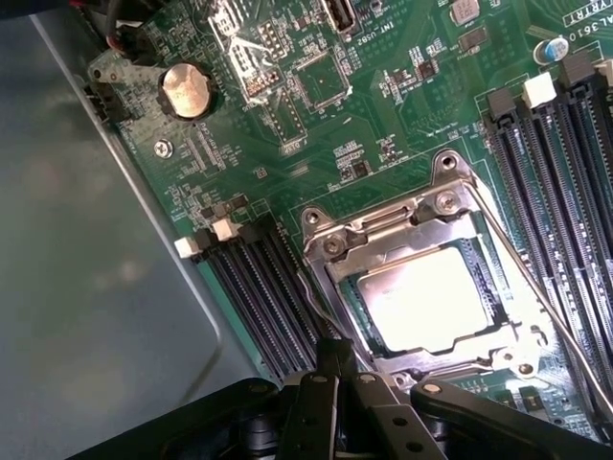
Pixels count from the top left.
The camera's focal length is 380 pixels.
From the camera's own point of view, is the cpu toward its right or left?
Options: left | right
right
Does the cpu need a smaller clear spot on the shelf than the coin battery near (185, 90) before the robot sets it down?
Options: no | yes
no
To set a sponge in the opposite half of the image from the cpu, should the robot put it in the right or left half?
Options: right | left
left
After the wrist spins the camera 180 degrees about its viewing axis, where does the coin battery near (185, 90) appear, left or right?
Options: left | right
right
